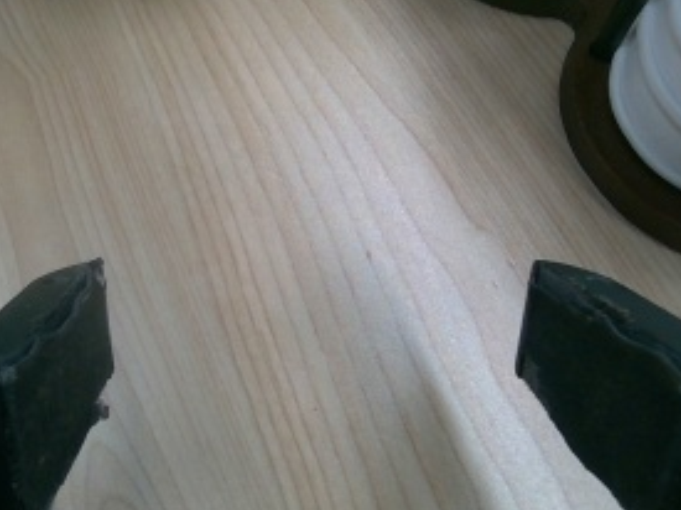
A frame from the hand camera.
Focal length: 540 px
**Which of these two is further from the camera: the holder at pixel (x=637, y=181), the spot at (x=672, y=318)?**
Farther: the holder at pixel (x=637, y=181)

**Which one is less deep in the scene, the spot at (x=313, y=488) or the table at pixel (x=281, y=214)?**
The spot at (x=313, y=488) is closer to the camera.

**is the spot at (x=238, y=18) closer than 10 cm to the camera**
No.

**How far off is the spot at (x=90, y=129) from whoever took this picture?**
Maybe 18.2 cm.

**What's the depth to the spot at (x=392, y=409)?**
Approximately 14.9 cm.

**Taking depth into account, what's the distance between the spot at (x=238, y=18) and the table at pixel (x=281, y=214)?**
Best guess: 8.2 cm.

